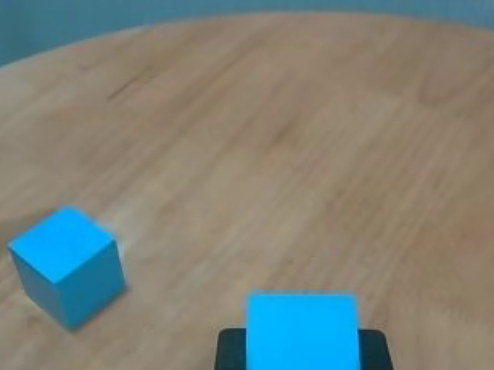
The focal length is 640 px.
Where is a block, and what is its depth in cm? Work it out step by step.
Location: (68, 256)
Opposite edges: (39, 224), (102, 308)
Size in the image = √((102 − 39)² + (308 − 224)²) = 105 px
Real size ≈ 4.2 cm
Depth = focal length × real size / size in the image = 640 × 4.2 / 105 = 25.6 cm
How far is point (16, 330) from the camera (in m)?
0.252
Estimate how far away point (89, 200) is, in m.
0.308
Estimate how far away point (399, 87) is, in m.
0.382
